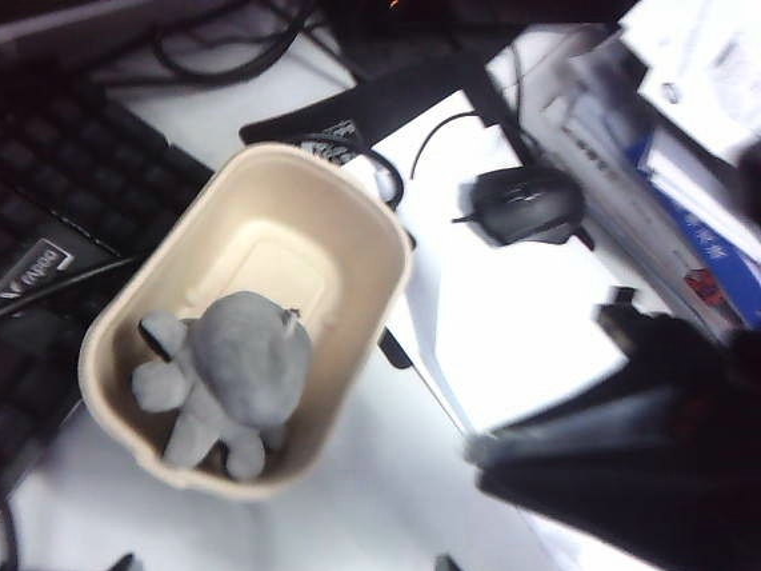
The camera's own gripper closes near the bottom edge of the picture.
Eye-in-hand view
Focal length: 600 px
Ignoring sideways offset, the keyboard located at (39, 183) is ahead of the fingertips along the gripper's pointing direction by 23 cm.
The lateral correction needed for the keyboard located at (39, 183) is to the left.
